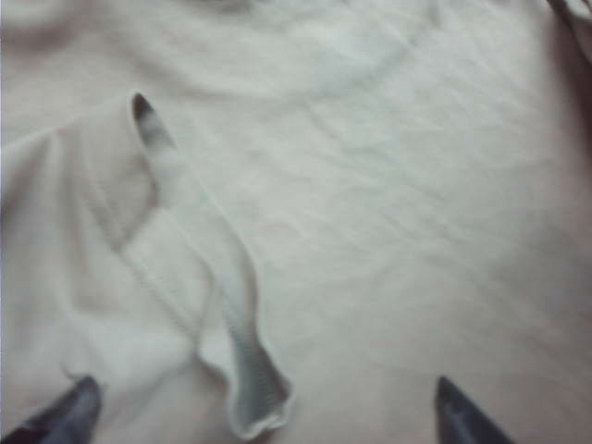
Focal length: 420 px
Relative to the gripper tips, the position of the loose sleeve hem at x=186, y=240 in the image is higher.
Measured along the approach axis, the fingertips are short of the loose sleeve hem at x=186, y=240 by 8 cm.
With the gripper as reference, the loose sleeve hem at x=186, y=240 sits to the left.
